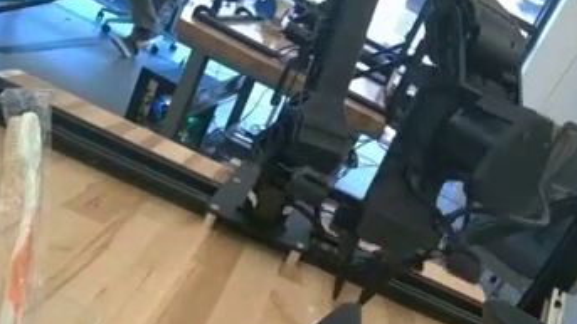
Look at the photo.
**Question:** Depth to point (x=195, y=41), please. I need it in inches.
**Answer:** 74

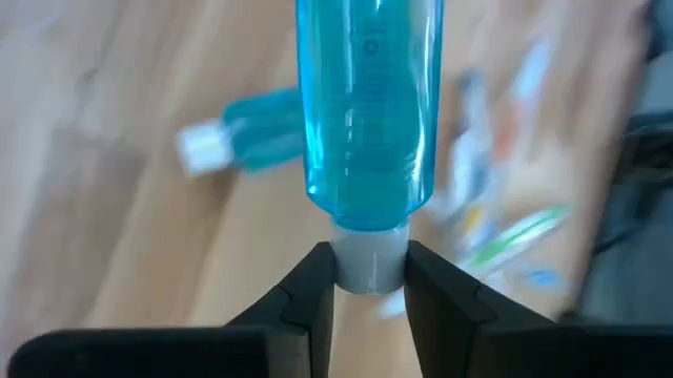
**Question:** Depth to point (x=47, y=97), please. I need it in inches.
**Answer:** 6

